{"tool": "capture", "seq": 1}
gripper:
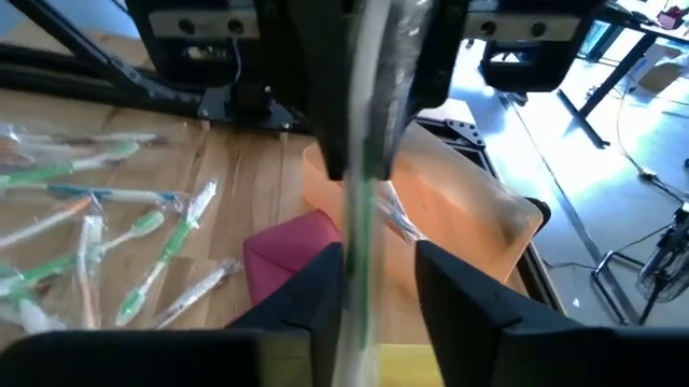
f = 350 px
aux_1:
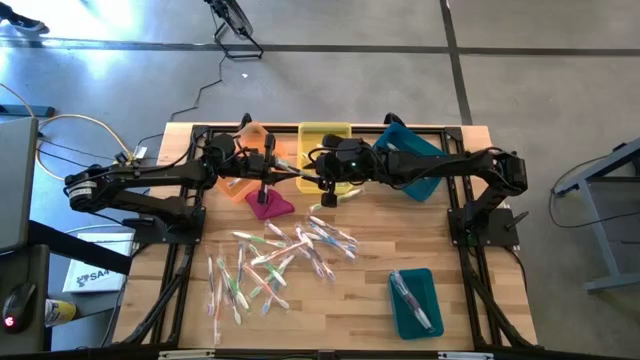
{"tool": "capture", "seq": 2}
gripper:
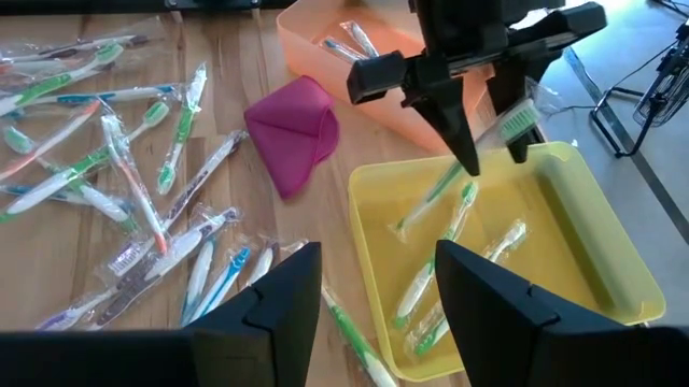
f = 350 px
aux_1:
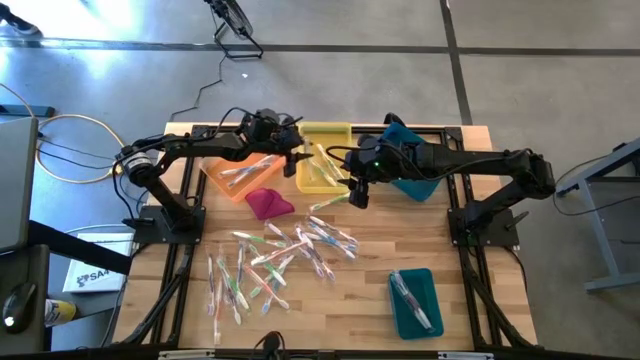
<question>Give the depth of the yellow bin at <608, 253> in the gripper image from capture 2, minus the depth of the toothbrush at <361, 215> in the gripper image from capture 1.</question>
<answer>24.8 cm</answer>
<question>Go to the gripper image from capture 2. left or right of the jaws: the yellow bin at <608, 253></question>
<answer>Right</answer>
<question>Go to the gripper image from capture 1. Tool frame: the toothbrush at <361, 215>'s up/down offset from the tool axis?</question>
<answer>Up: 1.6 cm</answer>
